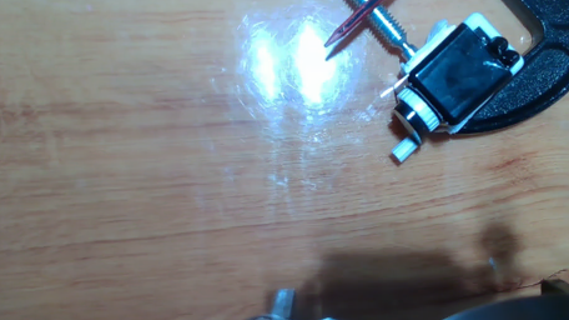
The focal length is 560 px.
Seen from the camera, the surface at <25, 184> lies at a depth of 44 cm.
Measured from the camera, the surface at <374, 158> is 42 cm away.
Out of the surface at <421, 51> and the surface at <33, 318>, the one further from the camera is the surface at <33, 318>.
